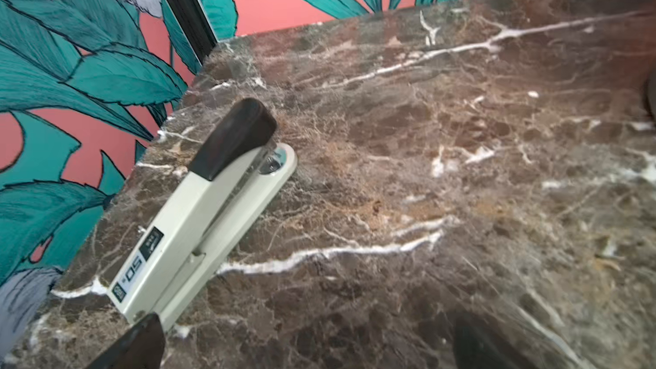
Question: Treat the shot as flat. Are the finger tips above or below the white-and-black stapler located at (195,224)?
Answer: below

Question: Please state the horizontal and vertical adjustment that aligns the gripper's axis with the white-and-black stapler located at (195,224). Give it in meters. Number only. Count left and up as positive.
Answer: (0.066, -0.027)

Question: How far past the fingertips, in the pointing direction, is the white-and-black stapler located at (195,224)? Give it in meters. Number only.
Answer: 0.086

